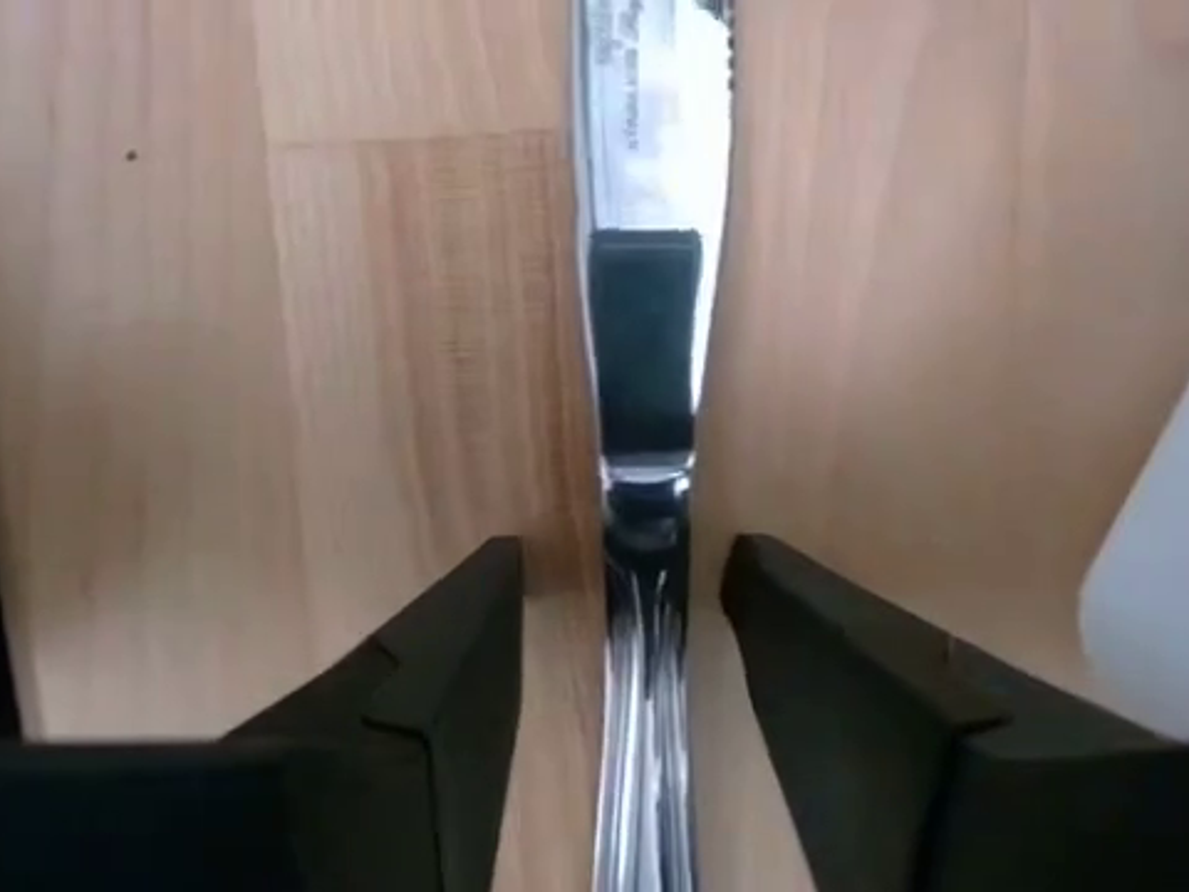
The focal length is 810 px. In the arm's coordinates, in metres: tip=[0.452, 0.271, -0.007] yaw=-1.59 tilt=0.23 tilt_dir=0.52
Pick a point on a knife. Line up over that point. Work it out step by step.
Knife: pixel (655, 45)
Spot straight below the gripper: (636, 584)
Offset right in the image ≈ 0.002 m
Offset up in the image ≈ 0.064 m
Image right, in the arm's axes = (cos(yaw), sin(yaw)) = (cos(-1.59), sin(-1.59)) = (-0.019, -1.000)
Image up, in the arm's axes = (-sin(yaw), cos(yaw)) = (1.000, -0.019)
Move = offset right · image right + offset up · image up = 0.002 · (-0.019, -1.000) + 0.064 · (1.000, -0.019) = (0.064, -0.003) m
New position = tip + move = (0.452, 0.271) + (0.064, -0.003) = (0.516, 0.268) m
Distance to move = √(0.064² + (-0.003)²) = 0.064 m
Already lined up (within 0.02 m)? 0.064 ≥ 0.02, so no
